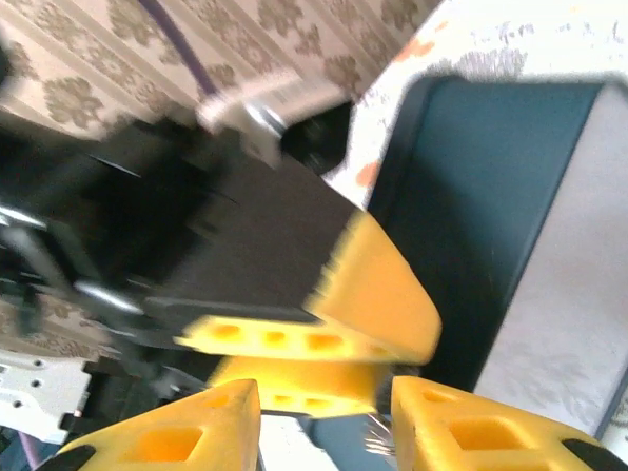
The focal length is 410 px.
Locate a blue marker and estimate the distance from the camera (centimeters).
no blue marker in view
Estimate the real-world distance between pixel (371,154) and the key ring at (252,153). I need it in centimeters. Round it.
not in this picture
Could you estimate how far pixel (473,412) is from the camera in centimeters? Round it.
~7 centimeters
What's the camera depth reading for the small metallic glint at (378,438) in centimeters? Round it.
~14 centimeters
